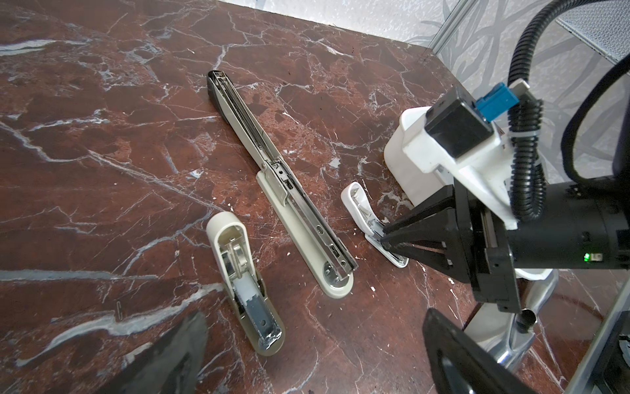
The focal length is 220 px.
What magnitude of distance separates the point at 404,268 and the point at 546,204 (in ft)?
0.478

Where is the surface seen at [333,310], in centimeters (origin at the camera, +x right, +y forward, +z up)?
(1.9, 21.3, -10.3)

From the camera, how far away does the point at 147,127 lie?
0.239 meters

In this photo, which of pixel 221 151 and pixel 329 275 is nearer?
pixel 329 275

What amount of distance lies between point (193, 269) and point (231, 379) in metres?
0.084

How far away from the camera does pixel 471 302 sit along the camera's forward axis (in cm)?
27.4

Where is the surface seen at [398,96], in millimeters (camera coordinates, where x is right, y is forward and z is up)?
(182, 479, 202)

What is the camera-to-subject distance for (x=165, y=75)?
0.283 m

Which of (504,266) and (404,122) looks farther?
(404,122)

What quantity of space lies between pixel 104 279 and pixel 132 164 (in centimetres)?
10.2

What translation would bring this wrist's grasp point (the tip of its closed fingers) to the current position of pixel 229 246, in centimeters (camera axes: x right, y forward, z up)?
(-5.8, 6.1, 1.8)

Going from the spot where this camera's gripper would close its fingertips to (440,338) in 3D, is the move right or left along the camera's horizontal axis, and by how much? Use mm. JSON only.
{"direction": "right", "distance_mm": 47}

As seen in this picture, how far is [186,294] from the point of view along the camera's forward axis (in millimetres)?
179

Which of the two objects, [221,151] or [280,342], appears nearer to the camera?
[280,342]

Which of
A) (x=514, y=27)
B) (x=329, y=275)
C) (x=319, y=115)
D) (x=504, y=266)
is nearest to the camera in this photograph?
(x=504, y=266)

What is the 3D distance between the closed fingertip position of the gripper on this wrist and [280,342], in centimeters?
11.1

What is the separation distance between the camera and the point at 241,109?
0.262m

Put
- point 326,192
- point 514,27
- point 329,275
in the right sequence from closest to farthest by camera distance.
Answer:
point 329,275 → point 326,192 → point 514,27

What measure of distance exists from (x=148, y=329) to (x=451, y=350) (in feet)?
0.634

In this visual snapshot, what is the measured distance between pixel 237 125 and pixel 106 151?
0.125 meters

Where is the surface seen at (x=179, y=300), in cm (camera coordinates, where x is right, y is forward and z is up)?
(-10.7, 17.5, -7.8)

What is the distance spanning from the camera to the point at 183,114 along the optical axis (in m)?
0.263

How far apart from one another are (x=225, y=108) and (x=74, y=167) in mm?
148

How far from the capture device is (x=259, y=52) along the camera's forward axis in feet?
1.242

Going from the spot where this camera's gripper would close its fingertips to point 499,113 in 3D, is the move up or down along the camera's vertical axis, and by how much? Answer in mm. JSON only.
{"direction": "up", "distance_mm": 97}

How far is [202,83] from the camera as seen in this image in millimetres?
298

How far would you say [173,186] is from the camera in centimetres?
21.8
